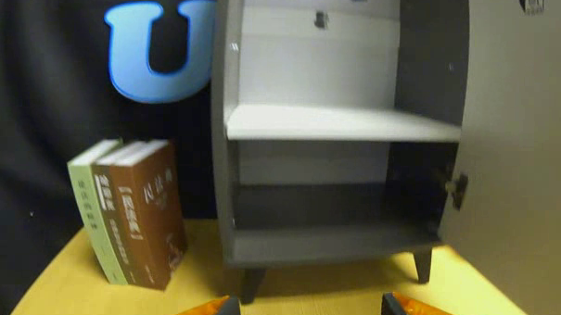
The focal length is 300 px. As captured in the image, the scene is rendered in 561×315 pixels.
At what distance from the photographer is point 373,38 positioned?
61.3cm

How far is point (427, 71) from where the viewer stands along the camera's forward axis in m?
0.513

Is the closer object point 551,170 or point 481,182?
point 551,170

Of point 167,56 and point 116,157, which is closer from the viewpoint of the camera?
point 116,157

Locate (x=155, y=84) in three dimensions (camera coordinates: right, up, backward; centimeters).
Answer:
(-32.3, 21.0, -69.3)

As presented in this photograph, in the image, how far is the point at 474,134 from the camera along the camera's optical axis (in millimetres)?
362

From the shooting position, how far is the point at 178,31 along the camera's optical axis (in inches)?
26.24

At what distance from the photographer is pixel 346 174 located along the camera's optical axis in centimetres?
66.2

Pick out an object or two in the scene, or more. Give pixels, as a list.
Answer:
- grey cabinet (330, 121)

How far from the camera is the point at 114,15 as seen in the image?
60.4cm

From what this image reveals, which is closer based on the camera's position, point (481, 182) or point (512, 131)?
point (512, 131)

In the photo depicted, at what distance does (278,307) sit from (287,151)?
35.6 centimetres

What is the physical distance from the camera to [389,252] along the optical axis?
1.316 ft

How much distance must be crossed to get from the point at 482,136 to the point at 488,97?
0.064m

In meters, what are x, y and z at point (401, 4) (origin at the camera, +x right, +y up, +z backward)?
(0.277, 0.417, -0.573)

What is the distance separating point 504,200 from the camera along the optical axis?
0.963ft

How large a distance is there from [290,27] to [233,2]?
11.40 inches

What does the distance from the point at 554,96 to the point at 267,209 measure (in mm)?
483
